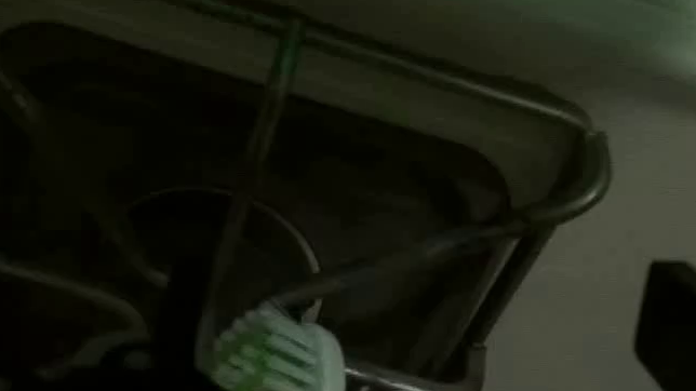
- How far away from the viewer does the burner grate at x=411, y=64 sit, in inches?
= 9.7
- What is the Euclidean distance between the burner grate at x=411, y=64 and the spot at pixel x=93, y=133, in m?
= 0.106
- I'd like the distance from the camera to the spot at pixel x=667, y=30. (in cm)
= 25.4
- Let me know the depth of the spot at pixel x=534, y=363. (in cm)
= 33.1
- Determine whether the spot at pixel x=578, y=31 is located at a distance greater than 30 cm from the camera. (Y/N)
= N
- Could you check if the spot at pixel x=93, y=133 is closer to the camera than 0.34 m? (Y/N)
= Y
